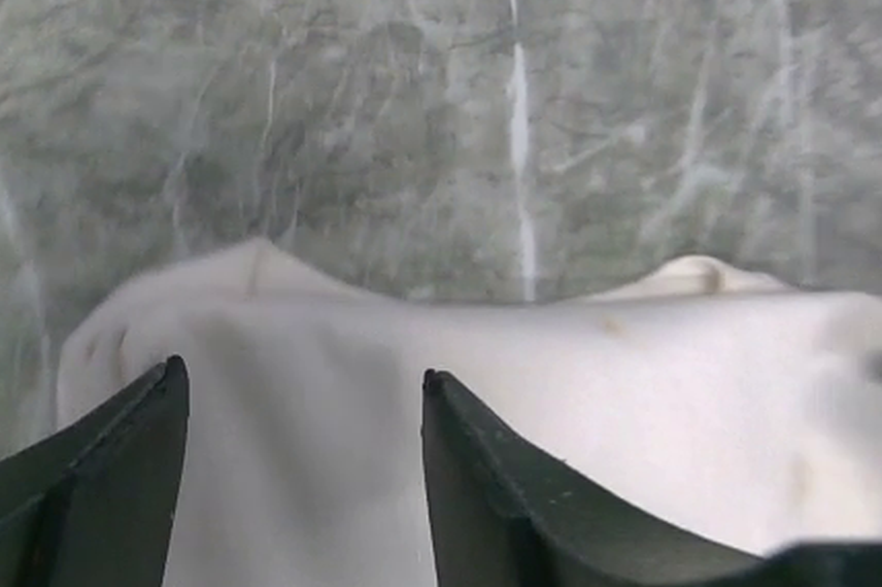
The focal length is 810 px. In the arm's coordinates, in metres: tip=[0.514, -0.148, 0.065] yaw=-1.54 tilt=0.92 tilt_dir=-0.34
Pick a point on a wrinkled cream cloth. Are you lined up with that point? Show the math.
Wrinkled cream cloth: pixel (716, 392)
Spot straight below the gripper: (252, 364)
Error right in the image ≈ 0.131 m
Error up in the image ≈ -0.013 m
Image right, in the arm's axes = (cos(yaw), sin(yaw)) = (cos(-1.54), sin(-1.54)) = (0.031, -1.000)
Image up, in the arm's axes = (-sin(yaw), cos(yaw)) = (1.000, 0.031)
Move = error right × image right + error up × image up = 0.131 × (0.031, -1.000) + (-0.013) × (1.000, 0.031) = (-0.009, -0.131) m
Goal = tip + move = (0.514, -0.148) + (-0.009, -0.131) = (0.505, -0.279) m
Length of the move = √((-0.009)² + (-0.131)²) = 0.131 m
Lined up (within 0.02 m)? 0.131 ≥ 0.02, so no
